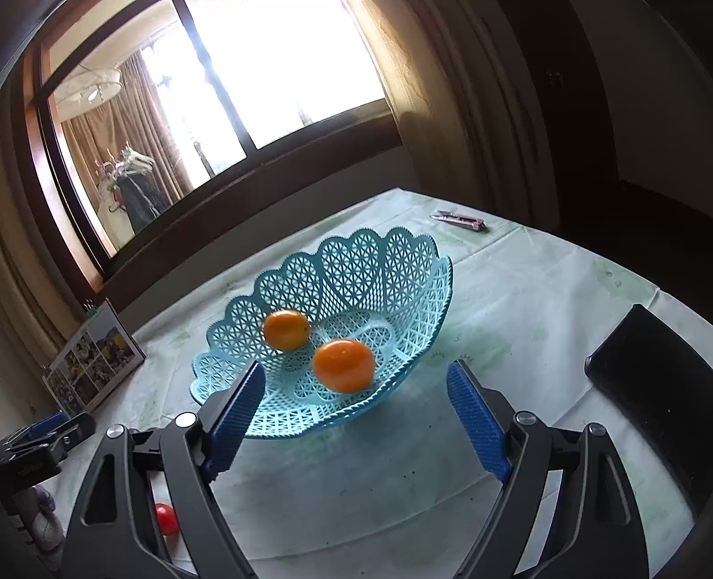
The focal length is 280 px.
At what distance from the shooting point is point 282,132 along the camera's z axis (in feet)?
2.475

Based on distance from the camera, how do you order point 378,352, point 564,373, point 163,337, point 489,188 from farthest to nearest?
1. point 489,188
2. point 163,337
3. point 378,352
4. point 564,373

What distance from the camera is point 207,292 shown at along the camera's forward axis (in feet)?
1.549

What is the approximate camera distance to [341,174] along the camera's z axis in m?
0.752

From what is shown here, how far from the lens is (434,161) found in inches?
29.82

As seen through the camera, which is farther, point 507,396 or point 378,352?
point 378,352

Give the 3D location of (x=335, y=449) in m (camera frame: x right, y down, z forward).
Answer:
(-0.011, 0.099, 0.153)

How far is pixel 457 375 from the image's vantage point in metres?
0.101

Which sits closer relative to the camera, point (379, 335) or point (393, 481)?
point (393, 481)

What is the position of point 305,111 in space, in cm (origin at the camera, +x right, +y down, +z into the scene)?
(-15.4, -59.2, 74.5)

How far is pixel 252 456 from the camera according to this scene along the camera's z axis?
16.8 cm

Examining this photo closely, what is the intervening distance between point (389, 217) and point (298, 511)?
0.404m

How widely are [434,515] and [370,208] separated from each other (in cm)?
47.7

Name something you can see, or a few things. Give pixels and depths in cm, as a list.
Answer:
- blue lattice basket (392, 267): 24.5 cm

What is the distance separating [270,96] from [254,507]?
97.0cm

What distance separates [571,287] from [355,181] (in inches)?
27.80

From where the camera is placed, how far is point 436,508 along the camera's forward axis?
0.099m

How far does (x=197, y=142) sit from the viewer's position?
5.419 ft
